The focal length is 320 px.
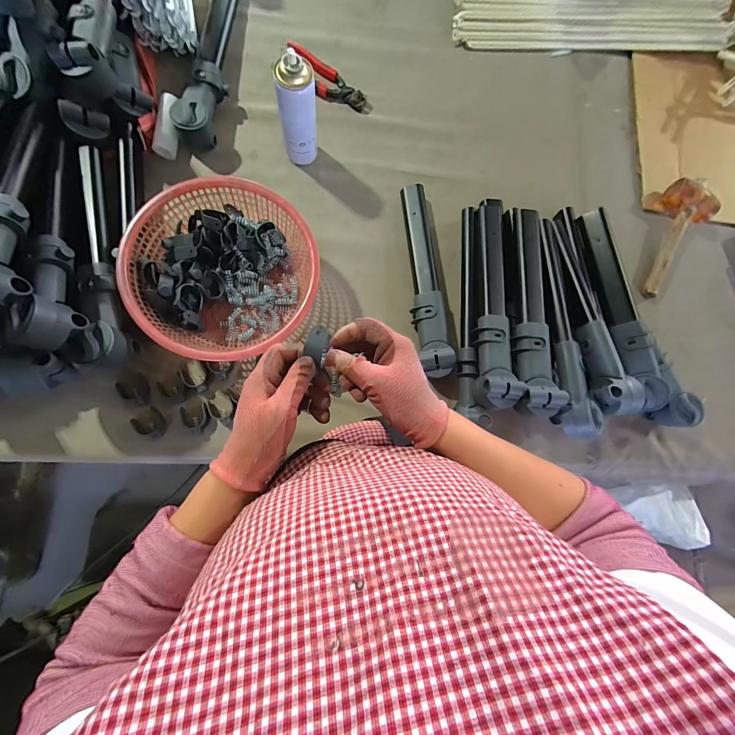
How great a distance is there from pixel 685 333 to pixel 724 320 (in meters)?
0.089

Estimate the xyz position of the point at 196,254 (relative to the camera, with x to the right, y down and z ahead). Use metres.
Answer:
(-0.294, -0.194, 0.547)

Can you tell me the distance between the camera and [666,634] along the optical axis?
0.147 metres

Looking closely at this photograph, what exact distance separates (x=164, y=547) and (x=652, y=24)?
1.345m

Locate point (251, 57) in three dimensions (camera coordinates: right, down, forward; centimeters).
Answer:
(-24.5, -65.8, 67.4)

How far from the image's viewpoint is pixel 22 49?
0.496 meters

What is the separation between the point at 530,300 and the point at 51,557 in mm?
1768

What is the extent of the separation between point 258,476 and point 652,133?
1.076 m

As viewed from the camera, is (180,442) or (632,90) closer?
(180,442)

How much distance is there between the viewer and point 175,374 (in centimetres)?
57.1

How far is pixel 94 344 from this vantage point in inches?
17.65

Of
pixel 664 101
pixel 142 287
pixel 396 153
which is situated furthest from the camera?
pixel 664 101

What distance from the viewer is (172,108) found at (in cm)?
57.0

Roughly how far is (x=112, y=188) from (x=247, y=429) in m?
0.563

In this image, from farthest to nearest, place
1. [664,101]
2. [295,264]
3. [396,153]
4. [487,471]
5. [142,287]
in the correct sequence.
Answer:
[664,101]
[396,153]
[295,264]
[142,287]
[487,471]

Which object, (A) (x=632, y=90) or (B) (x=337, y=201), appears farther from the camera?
(A) (x=632, y=90)

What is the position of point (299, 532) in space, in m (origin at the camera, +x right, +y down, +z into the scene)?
(-0.042, 0.103, 0.198)

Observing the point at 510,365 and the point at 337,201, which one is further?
the point at 337,201

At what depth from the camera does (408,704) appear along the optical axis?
5.36 inches

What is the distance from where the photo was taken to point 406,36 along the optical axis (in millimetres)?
705

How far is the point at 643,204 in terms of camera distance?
2.316ft

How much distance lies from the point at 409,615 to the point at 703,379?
903mm

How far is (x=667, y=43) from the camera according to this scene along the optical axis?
2.466 feet
